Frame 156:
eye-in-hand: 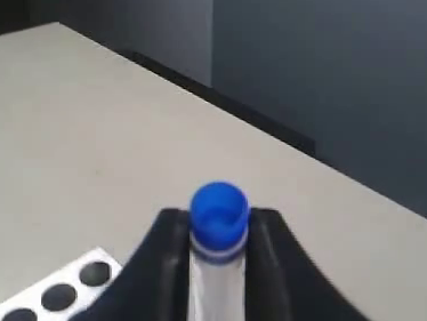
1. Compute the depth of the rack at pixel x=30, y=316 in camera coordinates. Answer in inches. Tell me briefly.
13.4 inches or so.
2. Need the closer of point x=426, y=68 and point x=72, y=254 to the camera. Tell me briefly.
point x=72, y=254
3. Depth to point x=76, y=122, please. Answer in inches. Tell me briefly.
It's about 27.1 inches away.
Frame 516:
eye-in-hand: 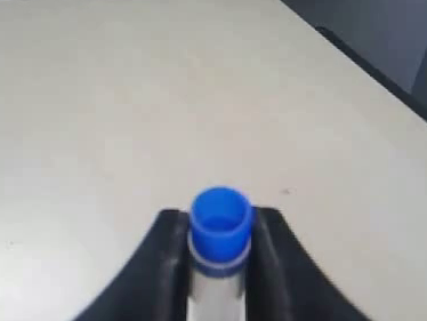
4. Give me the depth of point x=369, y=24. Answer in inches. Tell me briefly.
Roughly 44.4 inches.
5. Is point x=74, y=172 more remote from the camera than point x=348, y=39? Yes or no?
no
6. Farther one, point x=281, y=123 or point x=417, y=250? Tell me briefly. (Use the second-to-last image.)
Point x=281, y=123 sits farther back.
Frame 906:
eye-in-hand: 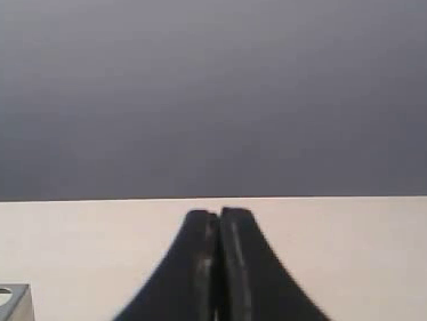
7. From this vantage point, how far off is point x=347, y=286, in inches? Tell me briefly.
That's 21.2 inches.
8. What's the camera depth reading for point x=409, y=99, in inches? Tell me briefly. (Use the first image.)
Its depth is about 33.4 inches.
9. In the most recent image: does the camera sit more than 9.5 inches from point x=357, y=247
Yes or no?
yes
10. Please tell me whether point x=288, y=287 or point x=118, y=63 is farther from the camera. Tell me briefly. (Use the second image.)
Point x=118, y=63.
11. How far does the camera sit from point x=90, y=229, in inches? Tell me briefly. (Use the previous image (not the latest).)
Close to 16.1 inches.
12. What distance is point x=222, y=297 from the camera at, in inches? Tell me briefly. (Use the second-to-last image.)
It's 4.7 inches away.
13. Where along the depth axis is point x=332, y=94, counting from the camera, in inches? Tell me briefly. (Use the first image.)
Around 38.0 inches.
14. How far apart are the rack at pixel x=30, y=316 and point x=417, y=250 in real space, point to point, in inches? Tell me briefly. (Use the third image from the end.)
13.6 inches or so.
